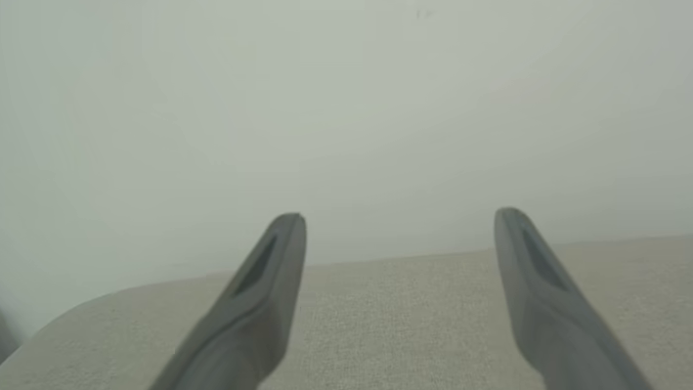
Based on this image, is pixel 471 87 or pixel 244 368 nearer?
pixel 244 368

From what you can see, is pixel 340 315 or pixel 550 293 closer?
pixel 550 293

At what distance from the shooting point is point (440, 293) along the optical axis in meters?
0.44

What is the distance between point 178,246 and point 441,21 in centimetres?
48.1

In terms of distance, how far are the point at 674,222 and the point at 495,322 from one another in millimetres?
479

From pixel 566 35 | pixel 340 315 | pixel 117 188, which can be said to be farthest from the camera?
pixel 117 188

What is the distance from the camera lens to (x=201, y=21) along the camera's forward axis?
0.61 metres

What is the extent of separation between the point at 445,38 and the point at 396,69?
0.07 metres

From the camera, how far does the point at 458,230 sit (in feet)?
2.26

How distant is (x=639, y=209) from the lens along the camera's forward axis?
0.66 meters

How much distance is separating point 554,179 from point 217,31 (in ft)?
1.60

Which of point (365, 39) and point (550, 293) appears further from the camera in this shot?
point (365, 39)

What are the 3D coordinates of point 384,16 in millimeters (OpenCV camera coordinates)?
(48, -224, 594)

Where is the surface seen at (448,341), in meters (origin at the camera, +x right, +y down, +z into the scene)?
(0.079, 0.114, 0.367)

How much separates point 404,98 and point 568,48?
0.742 ft

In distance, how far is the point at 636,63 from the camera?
1.935 ft

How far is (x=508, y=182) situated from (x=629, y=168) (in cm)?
18.1

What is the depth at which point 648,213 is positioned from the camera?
66.5cm

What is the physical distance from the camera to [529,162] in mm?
647

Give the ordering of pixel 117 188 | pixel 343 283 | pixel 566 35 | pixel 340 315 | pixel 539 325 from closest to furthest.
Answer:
pixel 539 325 → pixel 340 315 → pixel 343 283 → pixel 566 35 → pixel 117 188

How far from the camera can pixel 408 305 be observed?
1.397 ft

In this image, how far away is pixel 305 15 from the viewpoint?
23.70 inches

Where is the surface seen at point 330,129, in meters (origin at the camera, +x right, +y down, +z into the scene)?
(-0.019, -0.089, 0.651)
